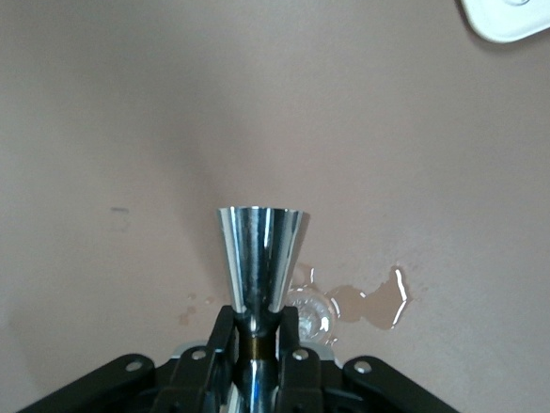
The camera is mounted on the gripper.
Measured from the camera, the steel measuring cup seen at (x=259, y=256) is 0.137 m away.
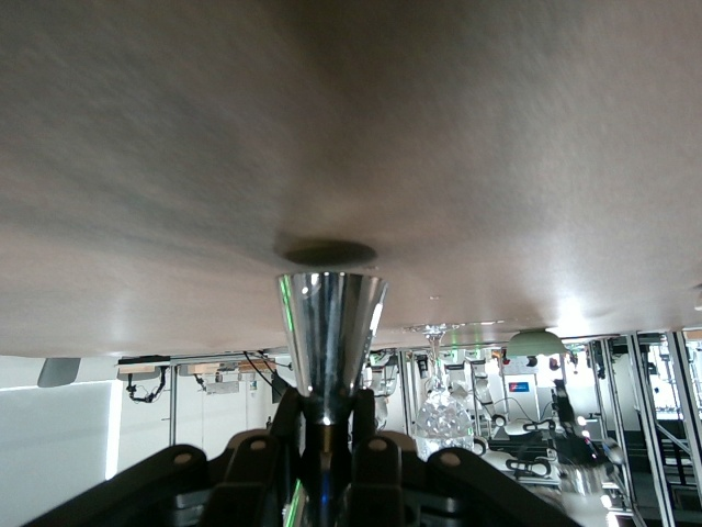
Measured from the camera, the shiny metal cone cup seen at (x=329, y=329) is 0.131 m away.
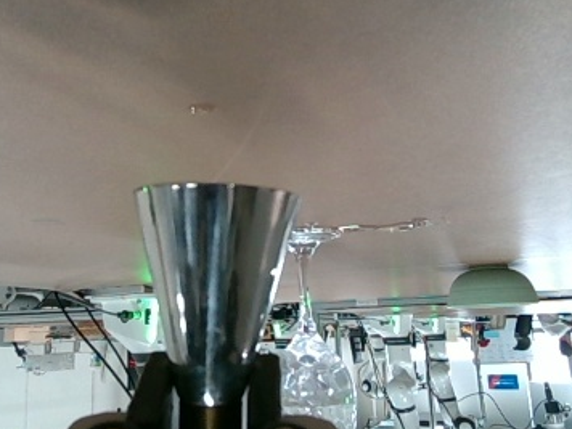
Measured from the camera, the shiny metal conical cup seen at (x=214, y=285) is 0.136 m away.
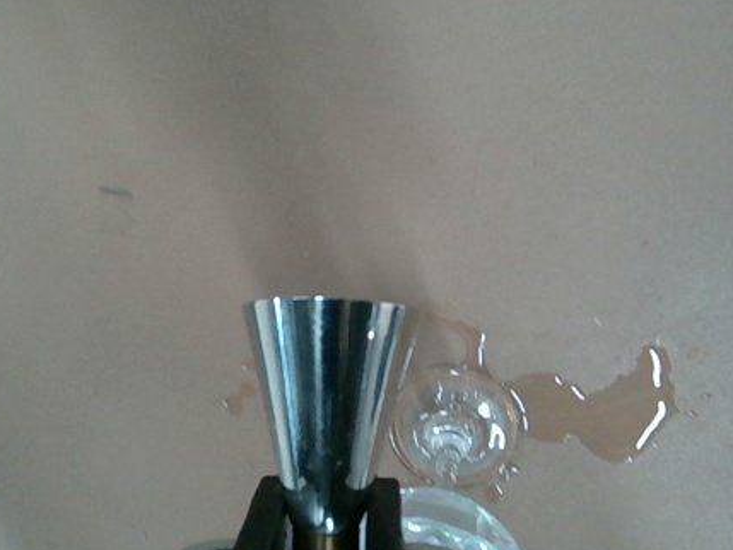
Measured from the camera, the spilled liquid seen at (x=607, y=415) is 0.330 m away.
